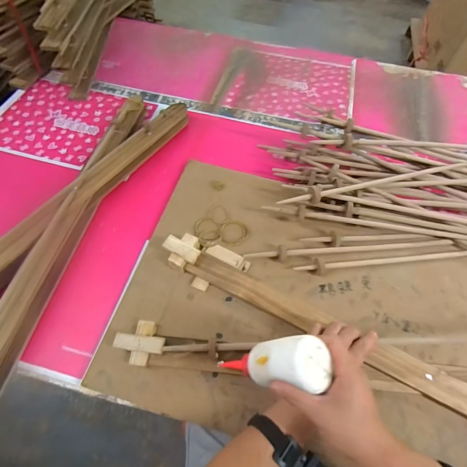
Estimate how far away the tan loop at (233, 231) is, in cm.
65.0
